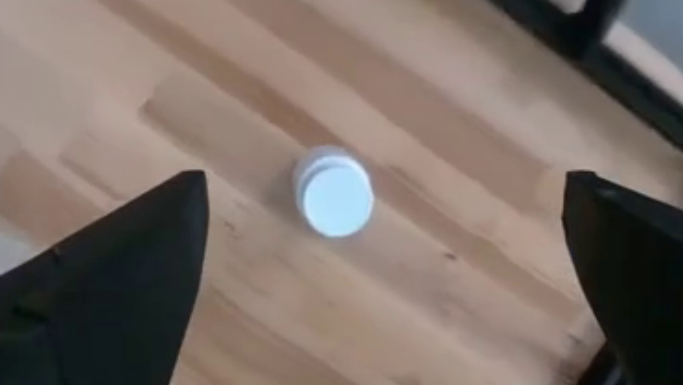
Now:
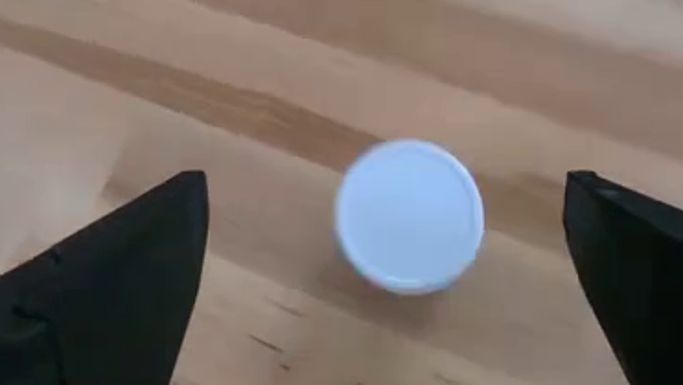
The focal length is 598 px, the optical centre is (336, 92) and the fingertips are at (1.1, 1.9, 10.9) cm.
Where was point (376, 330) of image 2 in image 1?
[291, 230]
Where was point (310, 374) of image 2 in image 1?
[247, 243]
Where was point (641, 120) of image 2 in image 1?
[463, 153]
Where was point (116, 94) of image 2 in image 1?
[157, 49]
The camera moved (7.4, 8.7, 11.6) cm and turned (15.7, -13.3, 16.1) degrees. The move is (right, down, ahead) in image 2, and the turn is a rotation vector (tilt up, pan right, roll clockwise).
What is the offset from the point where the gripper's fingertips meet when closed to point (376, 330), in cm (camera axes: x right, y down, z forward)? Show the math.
In image 1: (291, 230)
Lens distortion: small
Without the rotation = (291, 230) rotated by (-15.7, 13.3, -16.1) degrees = (503, 410)
Shift in x = 503 - 376 = 127 px
Pixels from centre = 503 - 336 = 167 px
Depth = (focal length * move right - pixels from centre * move ahead) / shift = (598 * 7.4 - 167 * 11.6) / 127 = (4425.2 - 1937.2) / 127 = 2488 / 127 = 19.6 cm
Right of the camera = (x - centre x) * depth / focal length = (376 - 336) * 19.6 / 598 = 1.3 cm
Down from the camera = (y - centre y) * depth / focal length = (330 - 92) * 19.6 / 598 = 7.8 cm
From the fingertips = (right, down, depth) - fingertips = (1.3, 7.8, 19.6) - (1.1, 1.9, 10.9) = (0.2, 5.9, 8.7) cm
Between the fingers? no
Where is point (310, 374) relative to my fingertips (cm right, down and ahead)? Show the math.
In image 1: (247, 243)
Lens distortion: small
Without the rotation = (247, 243) rotated by (-15.7, 13.3, -16.1) degrees = (459, 436)
Shift in x = 459 - 310 = 149 px
Pixels from centre = 459 - 336 = 123 px
Depth = (focal length * move right - pixels from centre * move ahead) / shift = (598 * 7.4 - 123 * 11.6) / 149 = (4425.2 - 1426.8) / 149 = 2998.4 / 149 = 20.1 cm
Right of the camera = (x - centre x) * depth / focal length = (310 - 336) * 20.1 / 598 = -0.9 cm
Down from the camera = (y - centre y) * depth / focal length = (374 - 92) * 20.1 / 598 = 9.5 cm
From the fingertips = (right, down, depth) - fingertips = (-0.9, 9.5, 20.1) - (1.1, 1.9, 10.9) = (-2.0, 7.6, 9.2) cm
Between the fingers? no
